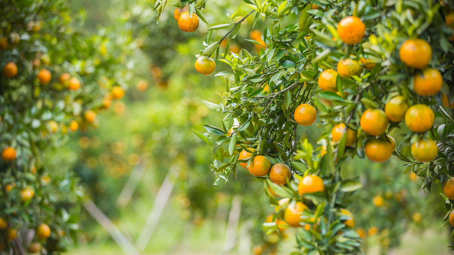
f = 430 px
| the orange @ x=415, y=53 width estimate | 0.063 m. |
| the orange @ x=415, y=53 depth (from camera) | 0.815 m. |
